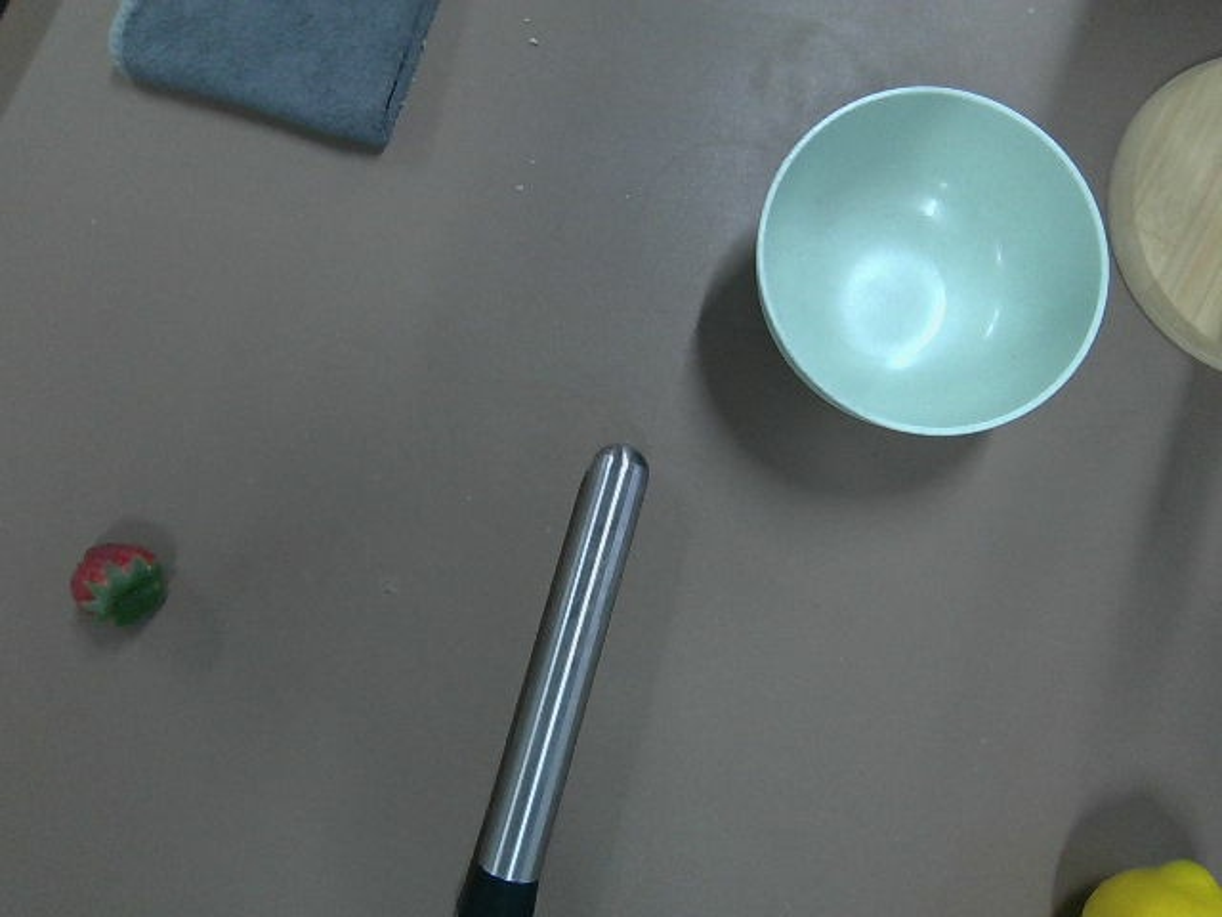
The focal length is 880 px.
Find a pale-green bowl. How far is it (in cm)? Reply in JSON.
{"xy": [930, 253], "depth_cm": 37.5}
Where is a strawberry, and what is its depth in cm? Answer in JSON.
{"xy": [117, 581], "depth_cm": 33.4}
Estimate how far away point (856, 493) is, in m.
0.376
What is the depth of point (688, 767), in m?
0.363
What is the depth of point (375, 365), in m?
0.373
